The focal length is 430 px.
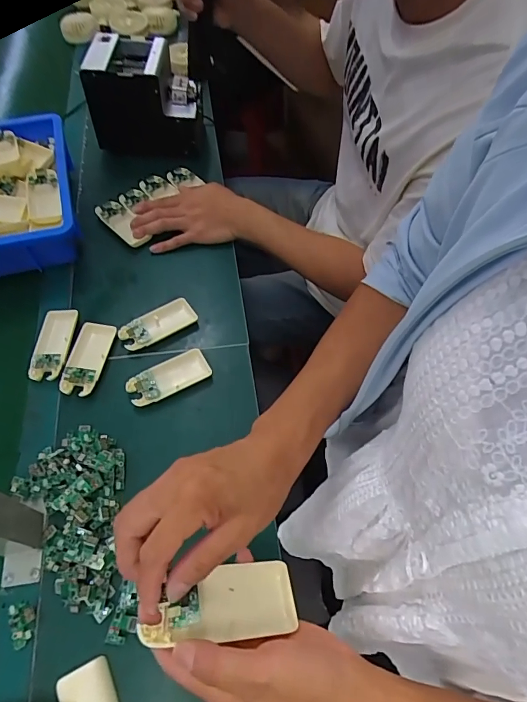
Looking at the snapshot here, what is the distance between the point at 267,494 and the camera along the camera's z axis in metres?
0.272

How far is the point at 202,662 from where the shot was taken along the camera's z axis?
24.8 cm

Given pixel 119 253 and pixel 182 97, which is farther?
pixel 182 97

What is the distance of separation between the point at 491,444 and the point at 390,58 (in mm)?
526

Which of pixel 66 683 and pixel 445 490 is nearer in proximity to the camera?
pixel 445 490

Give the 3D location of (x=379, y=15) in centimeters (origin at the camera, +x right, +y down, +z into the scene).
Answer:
(14.3, -41.4, 52.5)

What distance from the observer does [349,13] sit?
57.3 centimetres

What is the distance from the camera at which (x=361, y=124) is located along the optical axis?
61.2 centimetres

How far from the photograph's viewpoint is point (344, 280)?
0.655 metres

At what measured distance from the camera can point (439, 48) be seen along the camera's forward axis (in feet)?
1.442

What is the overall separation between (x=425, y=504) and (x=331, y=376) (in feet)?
0.426

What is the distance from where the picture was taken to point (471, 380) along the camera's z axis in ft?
0.552

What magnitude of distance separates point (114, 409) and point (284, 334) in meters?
0.429

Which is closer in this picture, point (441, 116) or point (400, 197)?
point (441, 116)

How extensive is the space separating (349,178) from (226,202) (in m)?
0.217

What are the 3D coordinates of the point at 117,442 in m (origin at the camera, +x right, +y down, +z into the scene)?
(-0.177, 0.111, 0.516)

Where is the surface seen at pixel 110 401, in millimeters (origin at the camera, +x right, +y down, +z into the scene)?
(-194, 64, 540)

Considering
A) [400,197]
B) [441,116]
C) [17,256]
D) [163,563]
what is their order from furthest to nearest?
[17,256] > [400,197] > [441,116] > [163,563]

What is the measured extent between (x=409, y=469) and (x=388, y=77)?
51.0 cm

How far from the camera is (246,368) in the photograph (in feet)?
1.921

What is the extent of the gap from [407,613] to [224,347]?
1.361 feet

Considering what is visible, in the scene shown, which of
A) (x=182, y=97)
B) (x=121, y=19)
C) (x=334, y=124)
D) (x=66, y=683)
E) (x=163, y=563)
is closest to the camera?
(x=163, y=563)

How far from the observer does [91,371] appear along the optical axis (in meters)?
0.556
